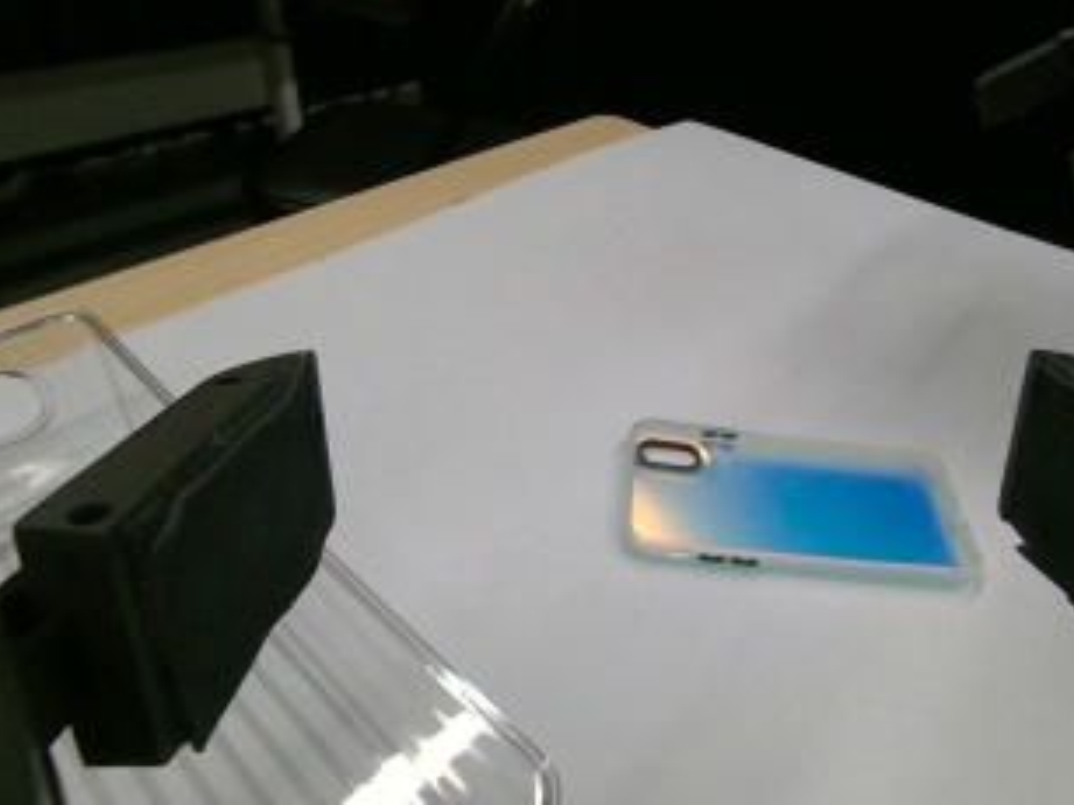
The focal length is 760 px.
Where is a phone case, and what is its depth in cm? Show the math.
Location: (750, 498)
Edges: (629, 484), (966, 527)
Size in pixels = sqrt((966 - 629)^2 + (527 - 484)^2) = 340 px
Physical size: about 14.8 cm
Distance from the camera = focal length * physical size / size in pixels = 760 * 14.8 / 340 = 33.1 cm
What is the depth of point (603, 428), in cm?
36.3
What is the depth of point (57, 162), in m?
1.83
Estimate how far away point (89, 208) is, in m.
1.75
